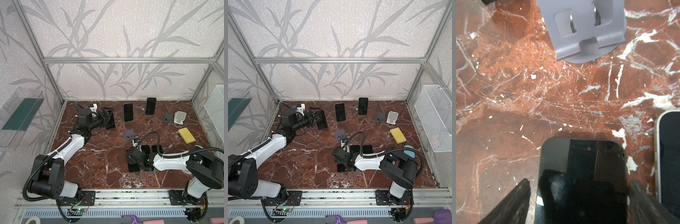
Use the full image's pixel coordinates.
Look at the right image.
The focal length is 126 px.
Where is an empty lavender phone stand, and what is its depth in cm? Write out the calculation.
Pixel: (587, 28)
Opposite edges: (548, 31), (625, 31)
Size in pixels = 625 - 548 = 77 px
Real size: about 6.1 cm
Depth = focal length * real size / size in pixels = 126 * 6.1 / 77 = 10.0 cm
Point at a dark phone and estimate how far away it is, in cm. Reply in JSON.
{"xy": [583, 180], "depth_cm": 10.0}
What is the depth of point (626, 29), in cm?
13.0
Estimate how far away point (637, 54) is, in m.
0.12
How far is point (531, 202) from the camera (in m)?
0.11
